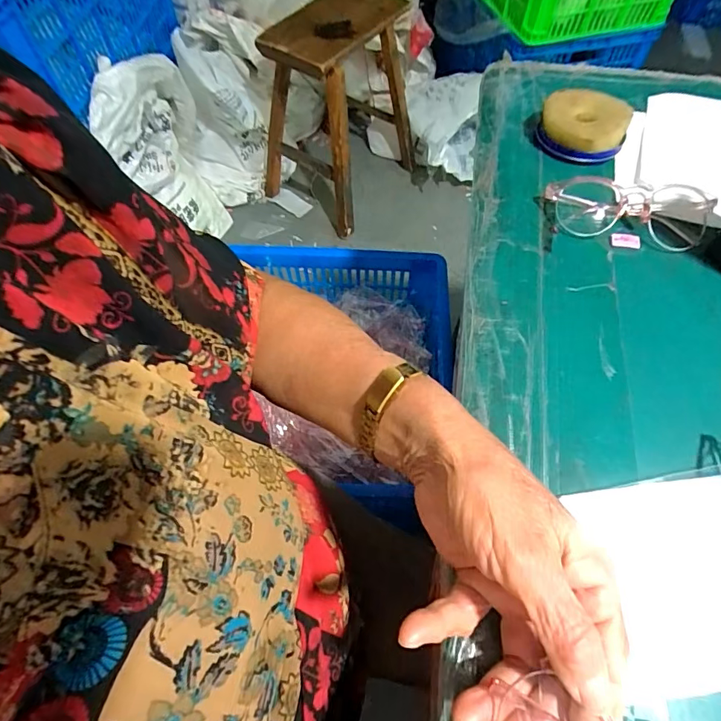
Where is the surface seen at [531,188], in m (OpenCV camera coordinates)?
(0.142, -0.143, 0.369)

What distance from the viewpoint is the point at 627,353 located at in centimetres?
30.5

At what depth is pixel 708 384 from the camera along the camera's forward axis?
0.291m

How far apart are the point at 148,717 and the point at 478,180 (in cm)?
40.8

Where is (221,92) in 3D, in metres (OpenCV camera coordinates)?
(-0.339, -0.654, 1.084)

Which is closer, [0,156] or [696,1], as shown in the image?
[0,156]

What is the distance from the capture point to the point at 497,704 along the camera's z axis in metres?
0.184

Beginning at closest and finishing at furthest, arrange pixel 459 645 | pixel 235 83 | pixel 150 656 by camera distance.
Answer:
pixel 150 656 → pixel 459 645 → pixel 235 83

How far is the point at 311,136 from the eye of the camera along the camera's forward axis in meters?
1.501

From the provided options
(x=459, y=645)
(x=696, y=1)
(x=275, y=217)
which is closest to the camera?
(x=459, y=645)

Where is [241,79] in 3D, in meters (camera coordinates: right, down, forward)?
(-0.329, -0.776, 1.228)

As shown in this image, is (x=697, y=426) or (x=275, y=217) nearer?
(x=697, y=426)

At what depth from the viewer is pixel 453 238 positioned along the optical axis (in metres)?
1.342

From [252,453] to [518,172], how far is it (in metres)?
0.315

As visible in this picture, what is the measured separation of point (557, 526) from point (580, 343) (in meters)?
0.161

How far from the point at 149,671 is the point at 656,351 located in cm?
34.5

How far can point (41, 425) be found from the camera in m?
0.167

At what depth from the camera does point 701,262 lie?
33.8cm

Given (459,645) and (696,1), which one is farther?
(696,1)

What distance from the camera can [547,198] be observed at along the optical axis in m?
0.361

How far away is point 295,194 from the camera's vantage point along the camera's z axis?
1.408 metres

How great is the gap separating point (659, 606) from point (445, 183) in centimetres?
135.5

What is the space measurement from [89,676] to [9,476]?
0.088 metres
